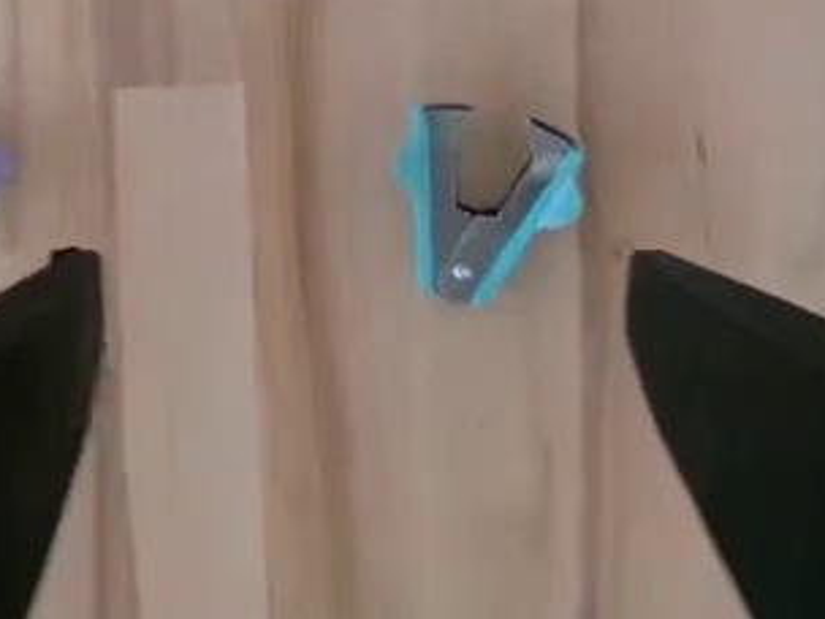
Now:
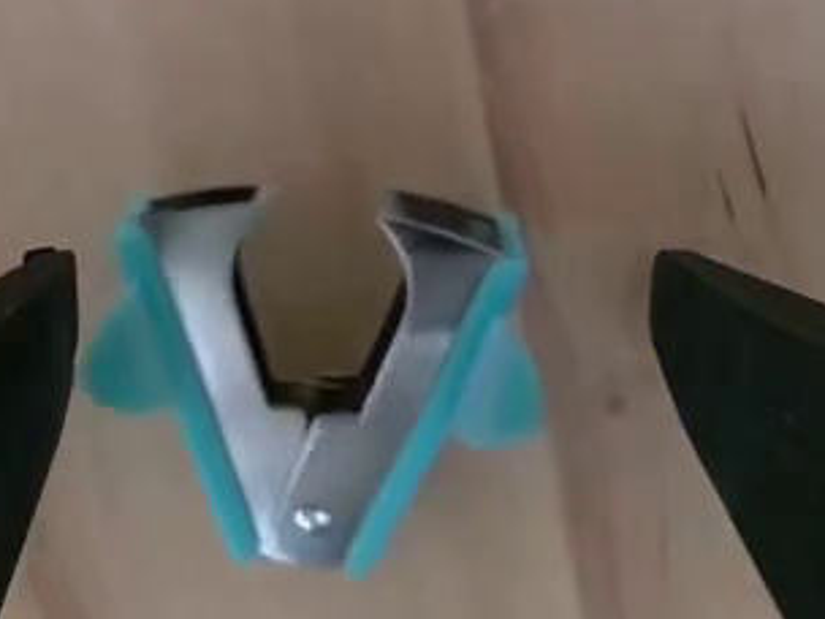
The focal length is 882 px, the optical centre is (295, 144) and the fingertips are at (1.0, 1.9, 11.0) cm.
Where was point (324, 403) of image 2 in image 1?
[481, 211]
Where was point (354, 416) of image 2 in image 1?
[493, 218]
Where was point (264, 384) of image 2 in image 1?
[457, 199]
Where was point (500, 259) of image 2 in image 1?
[576, 147]
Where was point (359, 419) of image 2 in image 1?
[495, 219]
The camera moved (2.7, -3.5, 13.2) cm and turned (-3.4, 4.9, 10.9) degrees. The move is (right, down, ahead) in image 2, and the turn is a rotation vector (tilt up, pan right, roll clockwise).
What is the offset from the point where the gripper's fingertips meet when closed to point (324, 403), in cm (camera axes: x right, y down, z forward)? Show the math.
Match in image 1: (481, 211)
Lens distortion: small
Corrected for the turn = (481, 211) rotated by (3.4, -4.9, -10.9) degrees = (408, 130)
Disparity in y = 130 − 403 = -273 px
Pixels from centre = 130 − 144 = -14 px
Depth = (focal length × move down − pixels from centre × move ahead) / disparity = (882 × (-3.5) − (-14) × 13.2) / (-273) = (-3087 − (-184.8)) / (-273) = -2902.2 / (-273) = 10.6 cm
Right of the camera = (x − centre x) × depth / focal length = (324 − 295) × 10.6 / 882 = 0.3 cm
Down from the camera = (y − centre y) × depth / focal length = (403 − 144) × 10.6 / 882 = 3.1 cm
Offset = (right, down, depth) − fingertips = (0.3, 3.1, 10.6) − (1.0, 1.9, 11.0) = (-0.7, 1.2, -0.4) cm
Would closing now pinch that exact spot? maybe
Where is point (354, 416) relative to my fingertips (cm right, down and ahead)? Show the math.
Match in image 1: (493, 218)
Lens distortion: small
Corrected for the turn = (493, 218) rotated by (3.4, -4.9, -10.9) degrees = (420, 134)
Disparity in y = 134 − 416 = -282 px
Pixels from centre = 134 − 144 = -10 px
Depth = (focal length × move down − pixels from centre × move ahead) / disparity = (882 × (-3.5) − (-10) × 13.2) / (-282) = (-3087 − (-132)) / (-282) = -2955 / (-282) = 10.5 cm
Right of the camera = (x − centre x) × depth / focal length = (354 − 295) × 10.5 / 882 = 0.7 cm
Down from the camera = (y − centre y) × depth / focal length = (416 − 144) × 10.5 / 882 = 3.2 cm
Offset = (right, down, depth) − fingertips = (0.7, 3.2, 10.5) − (1.0, 1.9, 11.0) = (-0.3, 1.3, -0.5) cm
Would closing now pinch that exact spot? maybe
